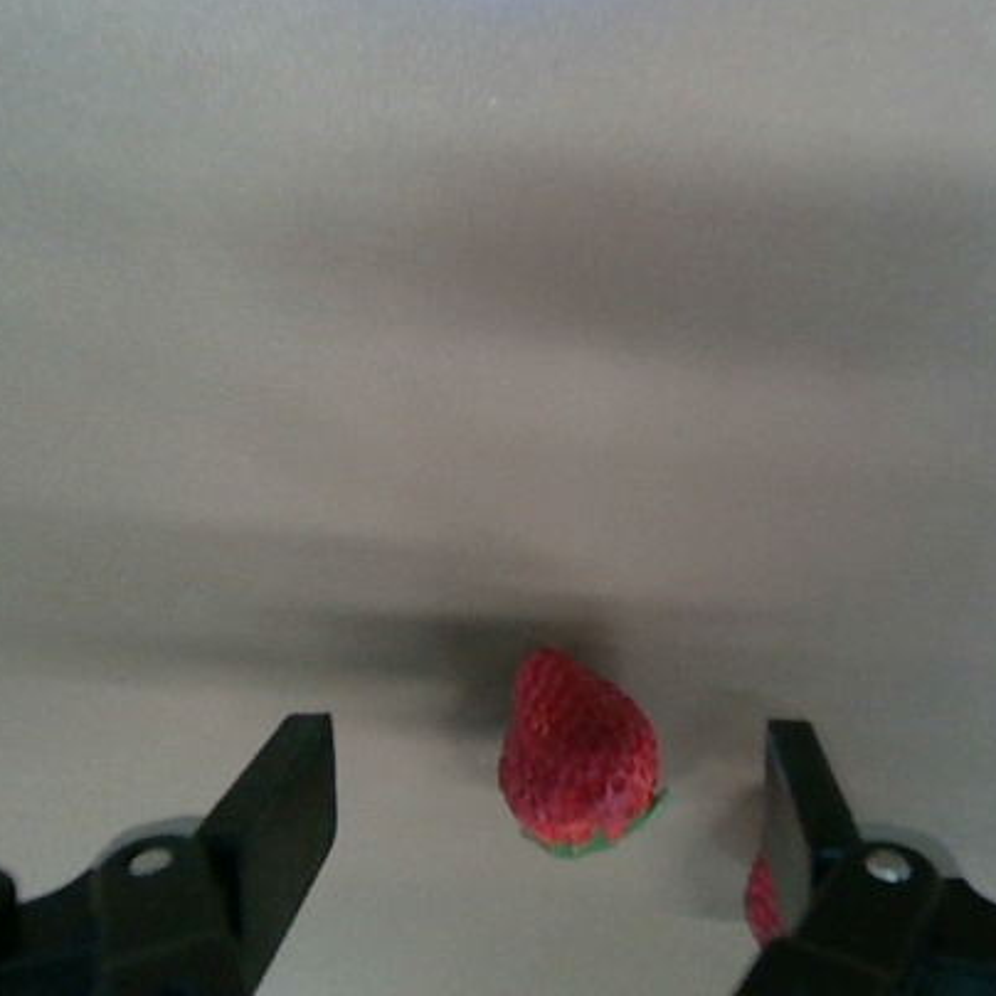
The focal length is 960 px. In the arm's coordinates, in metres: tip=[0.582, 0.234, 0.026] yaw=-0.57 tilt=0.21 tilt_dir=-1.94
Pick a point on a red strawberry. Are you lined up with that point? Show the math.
Red strawberry: pixel (578, 763)
Where the gripper would land: (558, 693)
Offset right in the picture ≈ 0.004 m
Offset up in the picture ≈ -0.008 m
Picture right, in the arm's axes = (cos(yaw), sin(yaw)) = (cos(-0.57), sin(-0.57)) = (0.842, -0.540)
Picture up, in the arm's axes = (-sin(yaw), cos(yaw)) = (0.540, 0.842)
Move = offset right · picture right + offset up · picture up = 0.004 · (0.842, -0.540) + (-0.008) · (0.540, 0.842) = (-0.001, -0.009) m
New position = tip + move = (0.582, 0.234) + (-0.001, -0.009) = (0.581, 0.225) m
Length of the move = √((-0.001)² + (-0.009)²) = 0.009 m
Lined up (within 0.02 m)? 0.009 < 0.02, so yes
